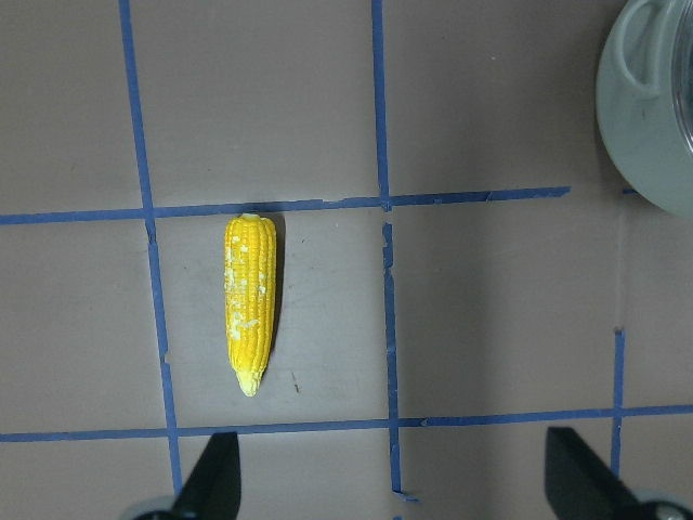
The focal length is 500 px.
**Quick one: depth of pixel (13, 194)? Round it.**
Its depth is about 0.50 m.

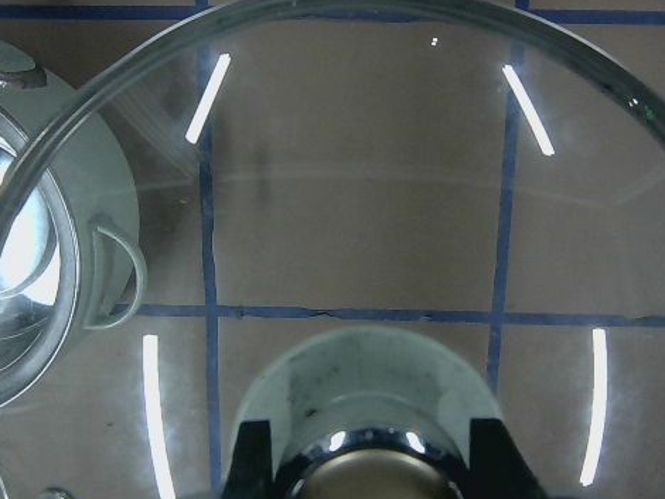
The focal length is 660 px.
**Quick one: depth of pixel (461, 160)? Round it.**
Its depth is about 0.51 m.

